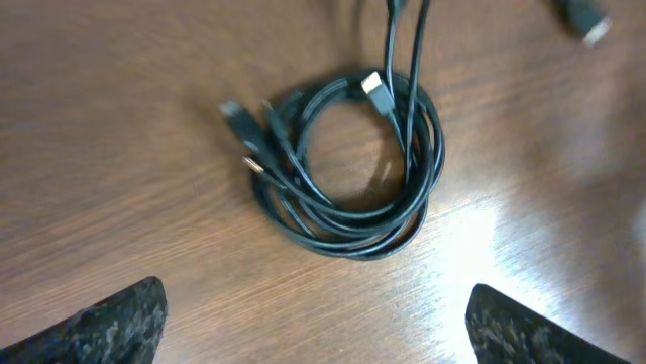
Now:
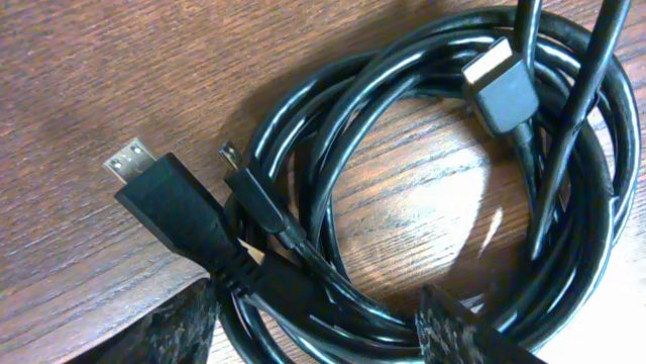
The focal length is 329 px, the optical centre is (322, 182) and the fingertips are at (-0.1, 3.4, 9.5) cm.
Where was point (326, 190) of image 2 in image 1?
[306, 133]
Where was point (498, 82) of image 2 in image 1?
[377, 92]
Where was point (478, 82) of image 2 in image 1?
[369, 92]
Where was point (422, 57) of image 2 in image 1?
[347, 83]
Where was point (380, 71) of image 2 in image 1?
[329, 86]
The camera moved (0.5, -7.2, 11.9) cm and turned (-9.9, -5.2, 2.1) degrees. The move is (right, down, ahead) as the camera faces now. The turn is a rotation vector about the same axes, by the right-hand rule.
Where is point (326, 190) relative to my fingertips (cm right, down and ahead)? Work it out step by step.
Match in image 1: (306, 133)
Lens distortion: small
Without the rotation = (306, 133) rotated by (9.9, 5.2, -2.1) degrees = (333, 73)
Shift in y = 73 - 190 = -117 px
Pixels from centre = 73 - 182 = -109 px
Depth = (focal length × move down - pixels from centre × move ahead) / shift = (329 × (-7.2) - (-109) × 11.9) / (-117) = (-2368.8 - (-1297.1)) / (-117) = -1071.7 / (-117) = 9.2 cm
Right of the camera = (x - centre x) × depth / focal length = (326 - 322) × 9.2 / 329 = 0.1 cm
Down from the camera = (y - centre y) × depth / focal length = (190 - 182) × 9.2 / 329 = 0.2 cm
Offset = (right, down, depth) - fingertips = (0.1, 0.2, 9.2) - (-0.1, 3.4, 9.5) = (0.2, -3.2, -0.3) cm
Between the fingers? no
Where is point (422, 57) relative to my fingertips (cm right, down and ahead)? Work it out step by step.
Match in image 1: (347, 83)
Lens distortion: small
Without the rotation = (347, 83) rotated by (9.9, 5.2, -2.1) degrees = (375, 14)
Shift in x = 375 - 422 = -47 px
Pixels from centre = 375 - 322 = 53 px
Depth = (focal length × move right - pixels from centre × move ahead) / shift = (329 × 0.5 - 53 × 11.9) / (-47) = (164.5 - 630.7) / (-47) = -466.2 / (-47) = 9.9 cm
Right of the camera = (x - centre x) × depth / focal length = (422 - 322) × 9.9 / 329 = 3.0 cm
Down from the camera = (y - centre y) × depth / focal length = (57 - 182) × 9.9 / 329 = -3.8 cm
Offset = (right, down, depth) - fingertips = (3.0, -3.8, 9.9) - (-0.1, 3.4, 9.5) = (3.1, -7.2, 0.4) cm
Between the fingers? no
